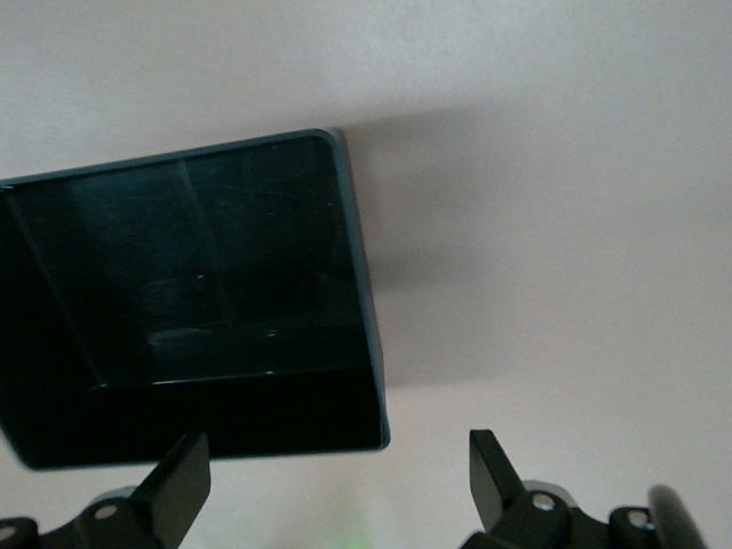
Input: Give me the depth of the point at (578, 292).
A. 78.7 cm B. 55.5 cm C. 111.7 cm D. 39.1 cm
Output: D
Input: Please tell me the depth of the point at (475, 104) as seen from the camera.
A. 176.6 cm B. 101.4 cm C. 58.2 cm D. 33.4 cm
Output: D
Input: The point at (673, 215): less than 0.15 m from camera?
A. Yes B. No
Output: B
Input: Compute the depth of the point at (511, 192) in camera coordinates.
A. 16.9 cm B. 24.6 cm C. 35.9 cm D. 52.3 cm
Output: C
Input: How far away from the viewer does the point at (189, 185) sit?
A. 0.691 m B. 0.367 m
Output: B
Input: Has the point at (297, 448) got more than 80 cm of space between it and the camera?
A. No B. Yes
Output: A
